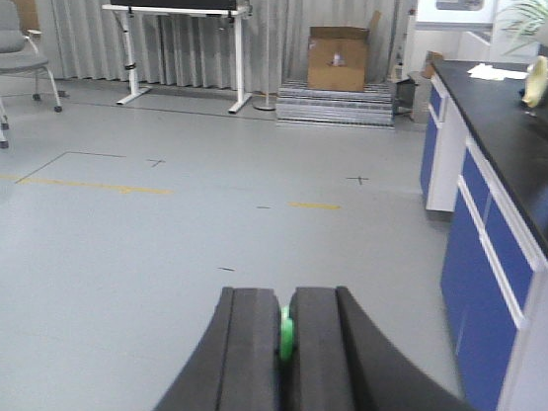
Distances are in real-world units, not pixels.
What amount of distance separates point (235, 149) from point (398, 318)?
190.4cm

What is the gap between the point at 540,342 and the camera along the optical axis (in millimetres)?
989

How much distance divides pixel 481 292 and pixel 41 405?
1262 mm

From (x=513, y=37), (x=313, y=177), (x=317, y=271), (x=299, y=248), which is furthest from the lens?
(x=313, y=177)

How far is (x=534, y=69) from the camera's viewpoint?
57.39 inches

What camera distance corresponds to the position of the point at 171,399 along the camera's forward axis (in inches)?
3.08

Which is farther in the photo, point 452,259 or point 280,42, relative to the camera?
point 280,42

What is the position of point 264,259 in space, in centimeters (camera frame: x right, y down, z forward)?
(-4.3, 23.3, 211.9)

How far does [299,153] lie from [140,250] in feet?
4.835

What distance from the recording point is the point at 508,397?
1064 millimetres

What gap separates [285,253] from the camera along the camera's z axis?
85.16 inches

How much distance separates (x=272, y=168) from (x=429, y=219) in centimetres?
103.8

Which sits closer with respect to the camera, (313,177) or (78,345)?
(78,345)

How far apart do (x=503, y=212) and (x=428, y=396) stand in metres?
1.189

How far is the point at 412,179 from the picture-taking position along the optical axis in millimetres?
2949

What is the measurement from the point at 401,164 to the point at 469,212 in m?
1.716

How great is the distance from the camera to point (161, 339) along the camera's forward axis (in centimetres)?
167.5

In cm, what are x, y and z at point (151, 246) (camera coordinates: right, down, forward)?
(-54.8, 18.3, 220.6)

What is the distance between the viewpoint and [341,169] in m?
3.069

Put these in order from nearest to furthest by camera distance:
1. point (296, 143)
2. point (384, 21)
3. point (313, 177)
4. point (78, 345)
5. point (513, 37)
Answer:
point (78, 345) < point (513, 37) < point (313, 177) < point (296, 143) < point (384, 21)

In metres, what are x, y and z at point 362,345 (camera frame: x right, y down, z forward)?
(0.016, 0.026, 0.091)

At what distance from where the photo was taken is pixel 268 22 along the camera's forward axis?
4421 mm

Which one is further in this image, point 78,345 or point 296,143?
point 296,143
